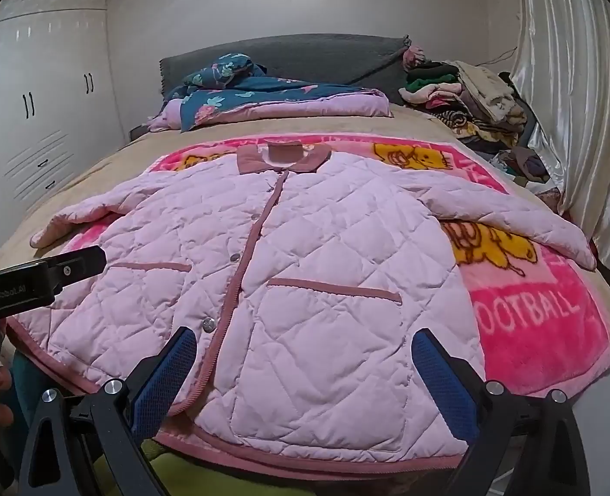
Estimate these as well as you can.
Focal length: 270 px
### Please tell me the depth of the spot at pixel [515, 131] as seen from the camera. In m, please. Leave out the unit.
1.325

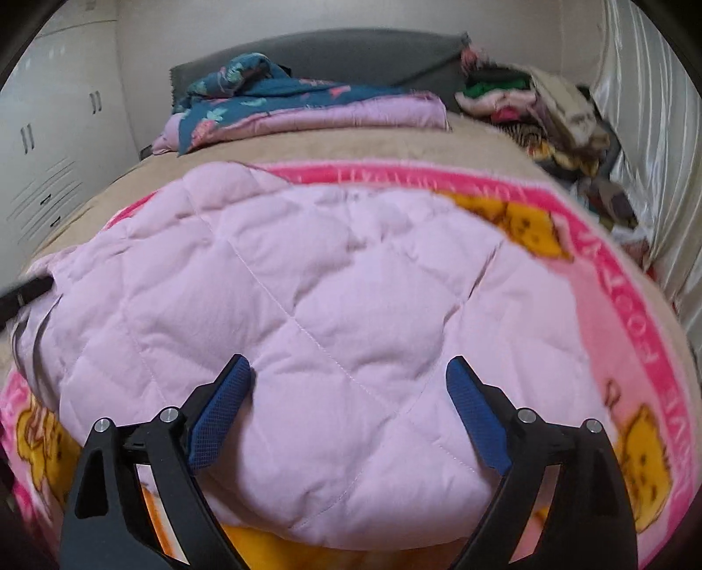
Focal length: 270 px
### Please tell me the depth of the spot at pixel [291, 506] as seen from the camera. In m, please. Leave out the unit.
0.071

